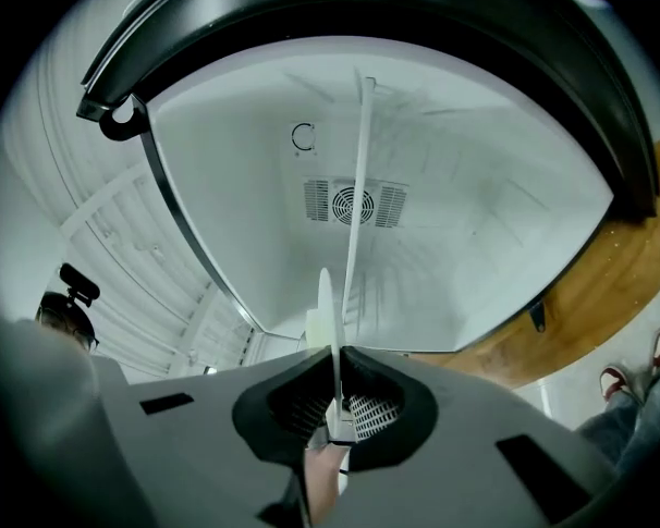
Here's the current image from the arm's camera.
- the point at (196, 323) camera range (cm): 220.8
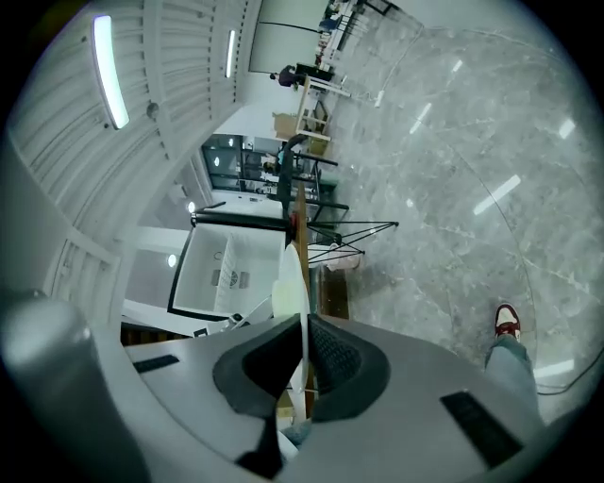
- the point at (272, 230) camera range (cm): 80.1
